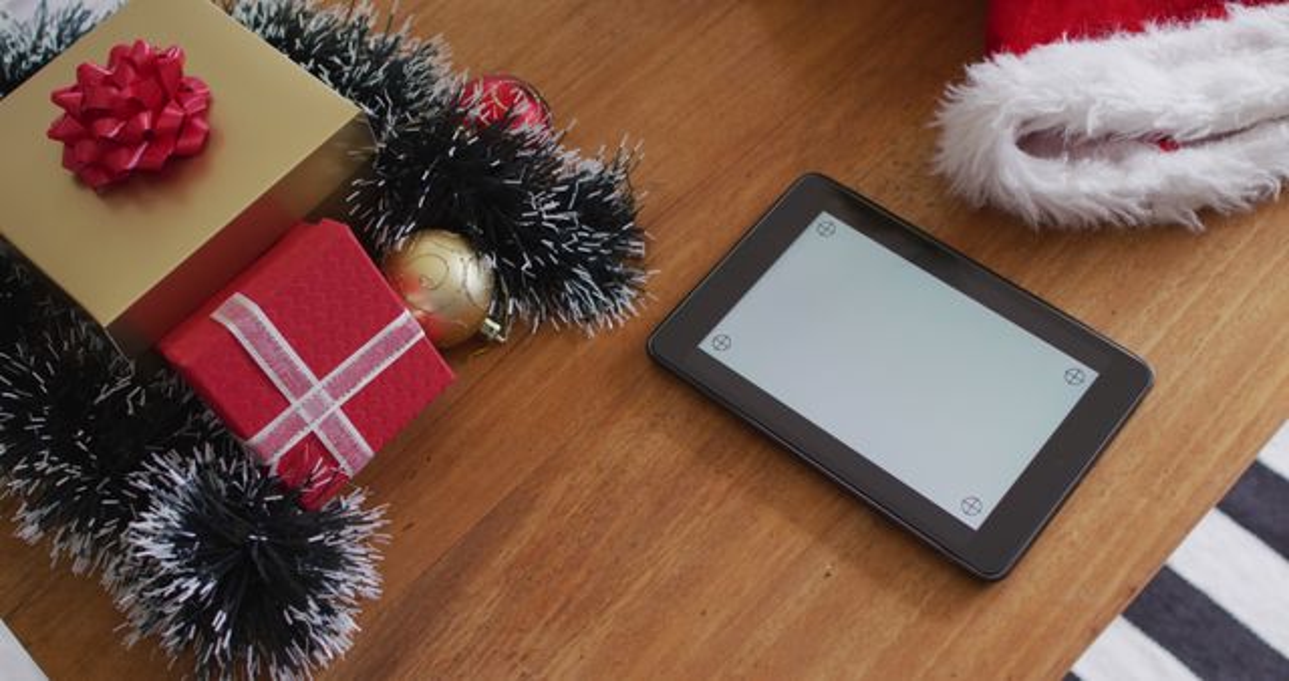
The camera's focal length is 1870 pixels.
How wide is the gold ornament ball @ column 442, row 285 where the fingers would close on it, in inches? Approximately 2 inches
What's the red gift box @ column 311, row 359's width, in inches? Approximately 4 inches
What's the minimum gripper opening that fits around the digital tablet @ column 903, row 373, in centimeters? Approximately 11 centimeters
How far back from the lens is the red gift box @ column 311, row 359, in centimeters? Approximately 77 centimeters
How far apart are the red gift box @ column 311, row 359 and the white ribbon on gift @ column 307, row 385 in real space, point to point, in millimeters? Approximately 11 millimeters
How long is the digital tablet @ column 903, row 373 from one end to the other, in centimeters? Approximately 18 centimeters
